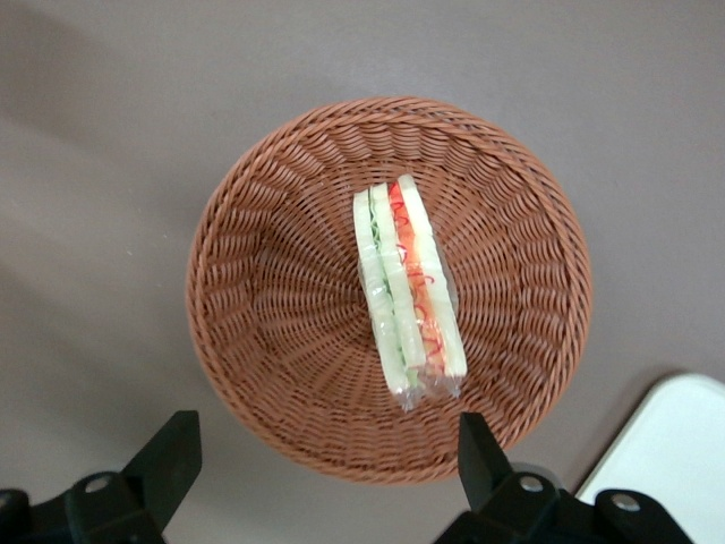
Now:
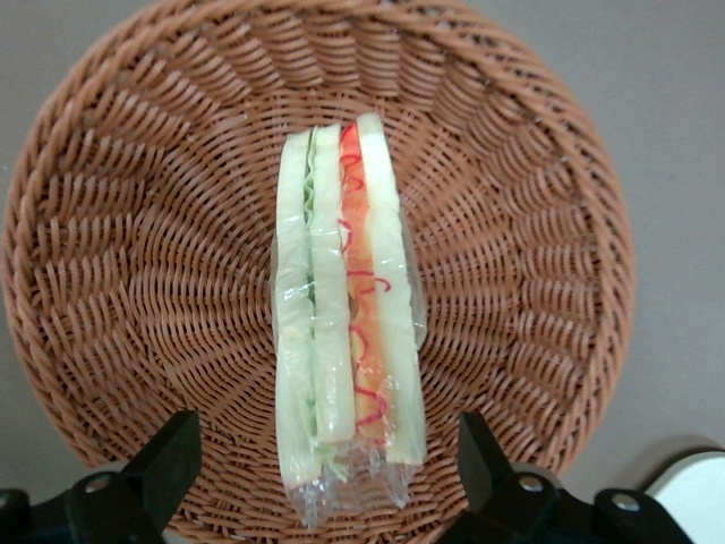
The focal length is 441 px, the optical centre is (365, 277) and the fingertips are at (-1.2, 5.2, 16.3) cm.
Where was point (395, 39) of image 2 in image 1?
[416, 130]
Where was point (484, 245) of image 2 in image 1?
[490, 246]
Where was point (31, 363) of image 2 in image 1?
[207, 359]
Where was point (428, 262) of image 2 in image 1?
[454, 263]
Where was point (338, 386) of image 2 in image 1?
[414, 336]
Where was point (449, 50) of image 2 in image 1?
[450, 134]
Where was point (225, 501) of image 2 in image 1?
[335, 443]
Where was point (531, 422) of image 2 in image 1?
[538, 362]
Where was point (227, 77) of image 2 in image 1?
[311, 163]
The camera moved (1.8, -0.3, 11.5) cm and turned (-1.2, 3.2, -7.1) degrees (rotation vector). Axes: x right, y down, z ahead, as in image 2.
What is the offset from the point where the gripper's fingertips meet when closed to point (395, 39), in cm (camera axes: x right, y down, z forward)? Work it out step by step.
Same point in image 1: (416, 130)
Lens distortion: small
Without the rotation = (416, 130) rotated by (1.2, -3.2, 7.1) degrees = (410, 127)
Shift in y = 127 - 39 = 88 px
Pixels from centre = 127 - 277 = -150 px
Depth = (focal length * move down - pixels from centre * move ahead) / shift = (441 * (-0.3) - (-150) * 11.5) / 88 = (-132.3 - (-1725)) / 88 = 1592.7 / 88 = 18.1 cm
Right of the camera = (x - centre x) * depth / focal length = (395 - 365) * 18.1 / 441 = 1.2 cm
Down from the camera = (y - centre y) * depth / focal length = (39 - 277) * 18.1 / 441 = -9.8 cm
From the fingertips = (right, down, depth) - fingertips = (1.2, -9.8, 18.1) - (-1.2, 5.2, 16.3) = (2.4, -15.0, 1.8) cm
Between the fingers? no
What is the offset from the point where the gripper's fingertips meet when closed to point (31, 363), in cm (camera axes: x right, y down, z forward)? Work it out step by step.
Same point in image 1: (207, 359)
Lens distortion: small
Without the rotation = (207, 359) rotated by (1.2, -3.2, 7.1) degrees = (171, 329)
Shift in x = 171 - 31 = 140 px
Pixels from centre = 171 - 365 = -194 px
Depth = (focal length * move right - pixels from centre * move ahead) / shift = (441 * 1.8 - (-194) * 11.5) / 140 = (793.8 - (-2231)) / 140 = 3024.8 / 140 = 21.6 cm
Right of the camera = (x - centre x) * depth / focal length = (31 - 365) * 21.6 / 441 = -16.4 cm
Down from the camera = (y - centre y) * depth / focal length = (363 - 277) * 21.6 / 441 = 4.2 cm
From the fingertips = (right, down, depth) - fingertips = (-16.4, 4.2, 21.6) - (-1.2, 5.2, 16.3) = (-15.2, -1.0, 5.3) cm
Between the fingers? no
